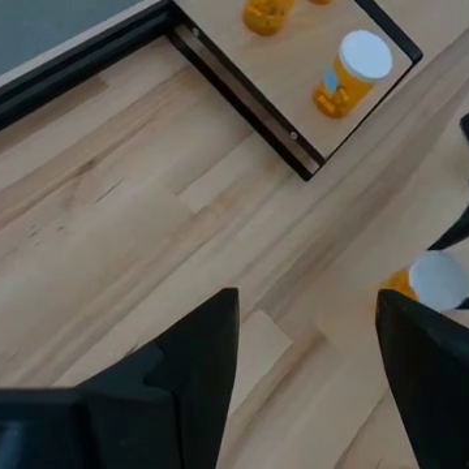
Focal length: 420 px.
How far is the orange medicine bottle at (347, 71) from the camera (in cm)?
34.0
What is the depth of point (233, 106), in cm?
41.0
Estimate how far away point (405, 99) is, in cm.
48.4
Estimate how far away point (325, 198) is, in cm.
41.4
